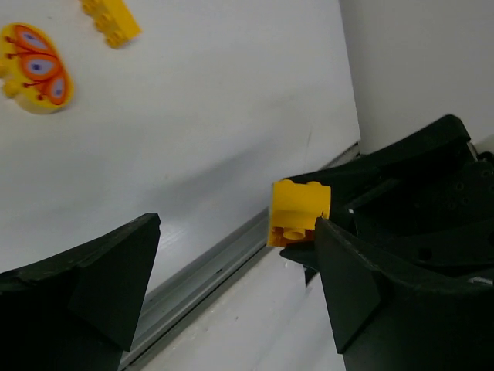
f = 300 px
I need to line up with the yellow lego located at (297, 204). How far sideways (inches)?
right: 1.4 in
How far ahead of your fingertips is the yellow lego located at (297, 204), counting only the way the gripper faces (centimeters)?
approximately 2.1 cm
